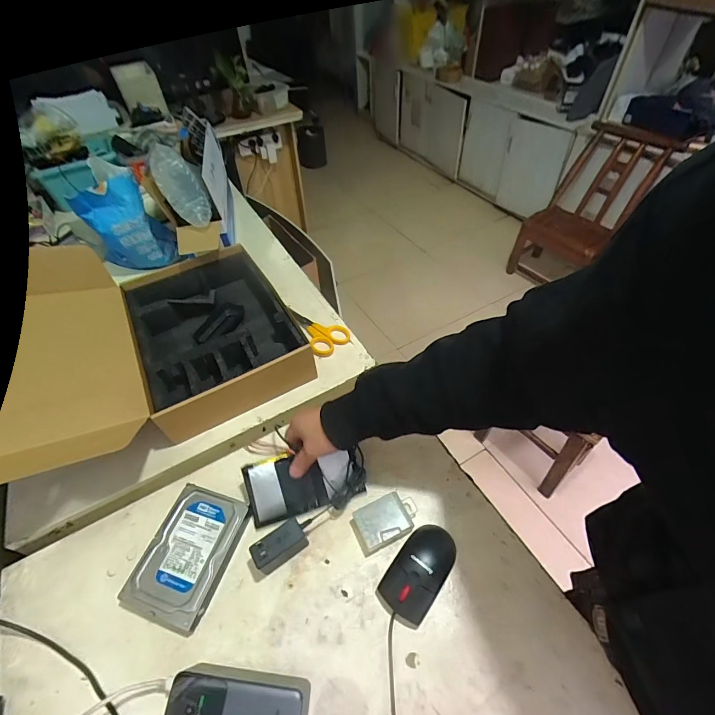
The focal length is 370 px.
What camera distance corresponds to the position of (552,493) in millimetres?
1243

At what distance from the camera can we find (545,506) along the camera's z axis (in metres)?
1.234

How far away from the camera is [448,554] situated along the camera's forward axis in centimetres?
44.9

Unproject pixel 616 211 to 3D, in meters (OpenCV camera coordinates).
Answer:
(1.061, -0.596, 1.515)

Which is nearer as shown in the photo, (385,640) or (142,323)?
(385,640)

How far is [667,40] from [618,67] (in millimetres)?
167

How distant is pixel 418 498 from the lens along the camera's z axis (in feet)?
1.688

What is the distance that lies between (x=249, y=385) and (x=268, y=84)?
1.057 meters

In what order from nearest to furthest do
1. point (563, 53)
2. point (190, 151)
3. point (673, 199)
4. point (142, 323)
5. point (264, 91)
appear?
1. point (673, 199)
2. point (142, 323)
3. point (190, 151)
4. point (264, 91)
5. point (563, 53)

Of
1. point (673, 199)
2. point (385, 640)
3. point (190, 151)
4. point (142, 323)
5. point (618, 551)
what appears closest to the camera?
point (673, 199)

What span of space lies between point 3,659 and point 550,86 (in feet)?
6.912

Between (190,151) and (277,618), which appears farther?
(190,151)

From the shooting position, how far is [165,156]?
2.089ft

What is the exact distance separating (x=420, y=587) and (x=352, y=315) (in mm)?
1637

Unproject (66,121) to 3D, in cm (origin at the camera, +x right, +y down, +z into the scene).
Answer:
(-66.6, -54.0, 84.8)

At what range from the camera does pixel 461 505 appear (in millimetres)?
507

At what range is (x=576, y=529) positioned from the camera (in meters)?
1.194

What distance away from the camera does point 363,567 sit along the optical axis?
18.12 inches

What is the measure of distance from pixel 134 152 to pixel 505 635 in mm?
1170

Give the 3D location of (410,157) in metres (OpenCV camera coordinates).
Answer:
(0.313, -1.183, 2.189)

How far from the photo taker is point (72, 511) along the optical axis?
0.514 meters

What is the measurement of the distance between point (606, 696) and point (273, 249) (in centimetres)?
89.3

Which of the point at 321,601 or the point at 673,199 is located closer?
the point at 673,199
